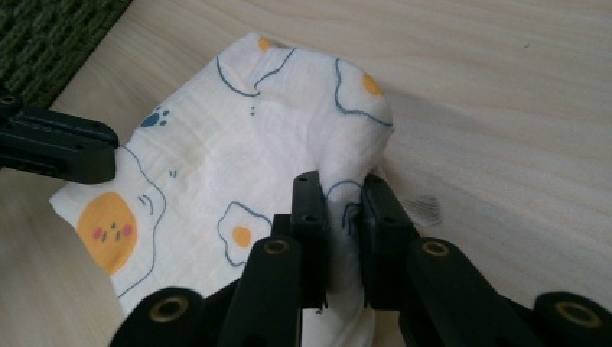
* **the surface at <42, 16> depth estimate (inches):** 9.3
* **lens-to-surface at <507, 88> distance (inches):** 5.2
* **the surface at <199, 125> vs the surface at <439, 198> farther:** surface at <199, 125>
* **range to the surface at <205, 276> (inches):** 5.3
